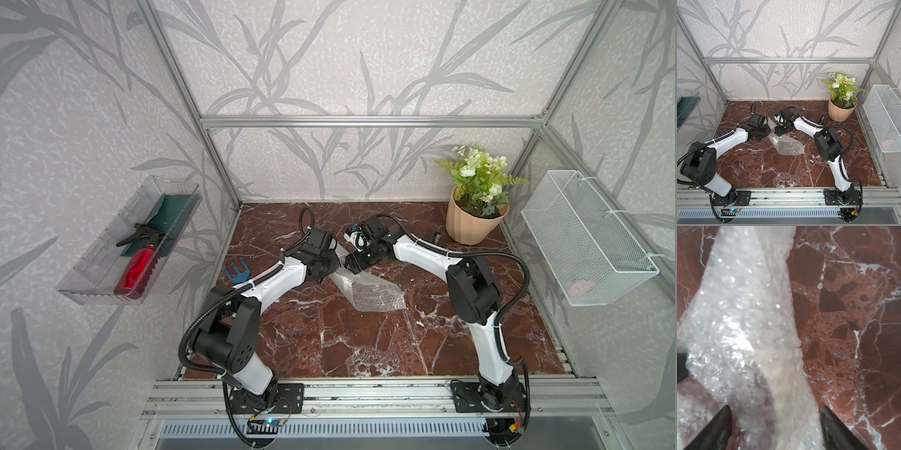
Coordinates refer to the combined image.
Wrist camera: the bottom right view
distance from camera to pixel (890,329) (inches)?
5.2in
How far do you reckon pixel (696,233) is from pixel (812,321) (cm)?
23.4cm
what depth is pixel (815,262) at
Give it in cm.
15.0cm
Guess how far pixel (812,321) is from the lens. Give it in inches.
5.8in
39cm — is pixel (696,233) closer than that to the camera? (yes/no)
yes
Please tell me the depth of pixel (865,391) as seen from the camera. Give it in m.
0.134m
